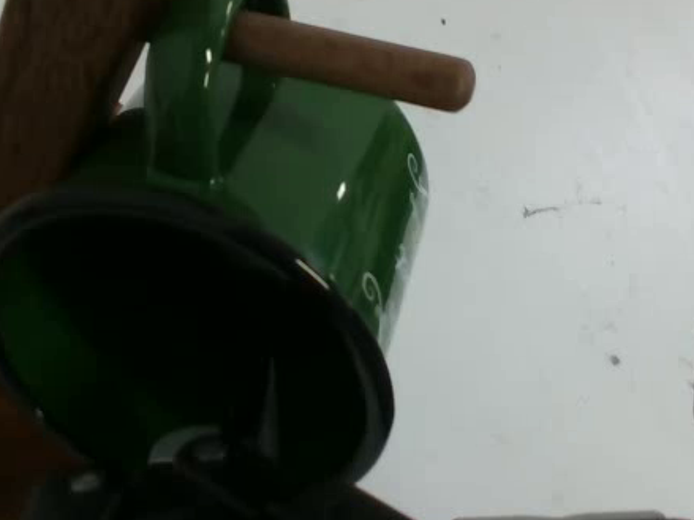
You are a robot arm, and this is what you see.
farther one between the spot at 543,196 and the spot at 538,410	spot at 543,196
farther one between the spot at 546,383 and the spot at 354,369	spot at 546,383
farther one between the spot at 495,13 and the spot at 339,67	spot at 495,13
